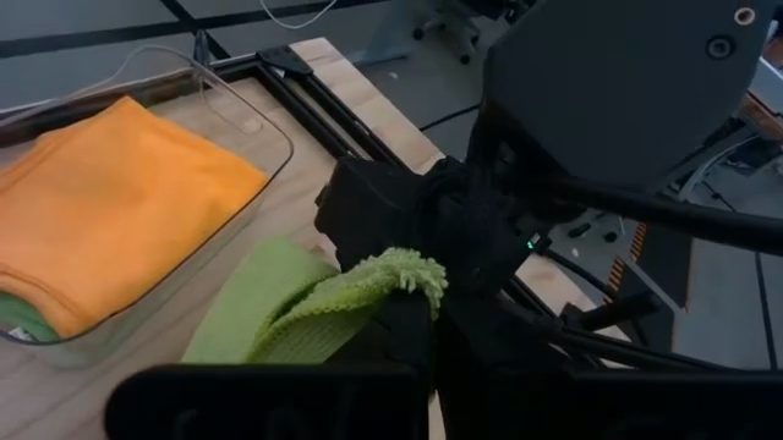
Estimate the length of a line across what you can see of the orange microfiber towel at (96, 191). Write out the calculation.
True span ≈ 15.0 cm
Edges: (46, 133), (167, 273)
Apparent span = sqrt((167 - 46)^2 + (273 - 133)^2) = 185 px
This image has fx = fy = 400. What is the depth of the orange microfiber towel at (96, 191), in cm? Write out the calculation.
Distance = focal length * true span / apparent span = 400 * 15.0 / 185 = 32.4 cm
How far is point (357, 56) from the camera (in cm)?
228.2
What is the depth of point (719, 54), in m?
0.109
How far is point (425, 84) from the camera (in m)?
2.454
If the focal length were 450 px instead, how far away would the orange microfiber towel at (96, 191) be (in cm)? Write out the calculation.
Distance = focal length * true span / apparent span = 450 * 15.0 / 185 = 36.5 cm
